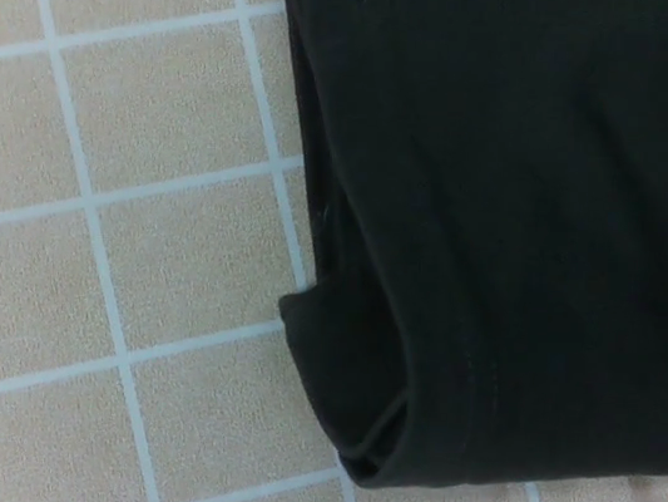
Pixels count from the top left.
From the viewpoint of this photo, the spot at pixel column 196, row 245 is 28.0 cm away.
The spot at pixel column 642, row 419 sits 28.0 cm from the camera.
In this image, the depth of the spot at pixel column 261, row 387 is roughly 28.0 cm.
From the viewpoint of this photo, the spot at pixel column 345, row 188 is 27.3 cm away.
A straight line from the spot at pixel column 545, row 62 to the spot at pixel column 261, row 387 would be 11.1 cm long.
